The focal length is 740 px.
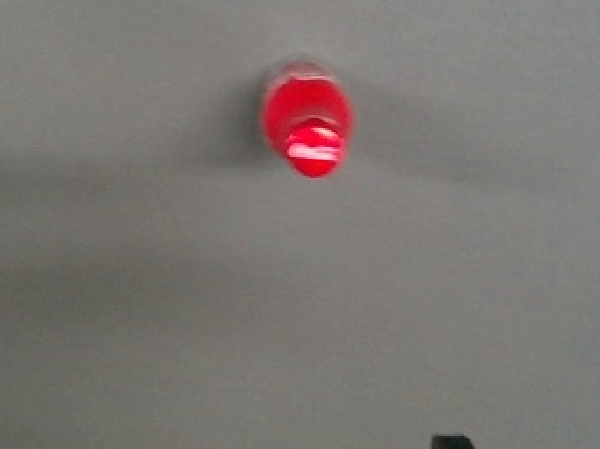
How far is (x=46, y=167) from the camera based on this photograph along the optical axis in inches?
20.74

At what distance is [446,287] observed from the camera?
57.7cm

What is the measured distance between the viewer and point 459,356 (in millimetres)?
596

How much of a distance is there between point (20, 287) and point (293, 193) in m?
0.222

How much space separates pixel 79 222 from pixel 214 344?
0.466 ft

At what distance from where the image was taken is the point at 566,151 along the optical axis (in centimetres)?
54.8

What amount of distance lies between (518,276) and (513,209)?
0.055 meters

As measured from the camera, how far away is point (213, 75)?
20.22 inches

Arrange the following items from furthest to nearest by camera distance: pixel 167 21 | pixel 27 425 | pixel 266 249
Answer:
pixel 27 425
pixel 266 249
pixel 167 21

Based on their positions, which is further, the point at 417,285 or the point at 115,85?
the point at 417,285

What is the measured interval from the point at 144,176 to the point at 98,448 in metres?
0.237

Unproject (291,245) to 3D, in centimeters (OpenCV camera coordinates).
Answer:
(-0.7, 1.6, 55.8)

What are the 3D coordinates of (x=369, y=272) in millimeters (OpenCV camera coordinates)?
(52, 36, 569)

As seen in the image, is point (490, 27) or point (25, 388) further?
point (25, 388)

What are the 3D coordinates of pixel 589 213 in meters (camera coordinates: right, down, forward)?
(0.215, -0.009, 0.564)

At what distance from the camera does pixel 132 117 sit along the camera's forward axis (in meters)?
0.520

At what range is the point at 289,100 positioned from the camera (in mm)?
396

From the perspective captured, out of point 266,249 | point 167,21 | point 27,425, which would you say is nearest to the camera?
point 167,21

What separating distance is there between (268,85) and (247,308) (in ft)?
0.569

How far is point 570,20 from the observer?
0.518m

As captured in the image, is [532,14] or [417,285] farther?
[417,285]

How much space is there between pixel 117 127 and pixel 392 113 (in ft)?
0.648

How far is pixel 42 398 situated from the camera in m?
0.587
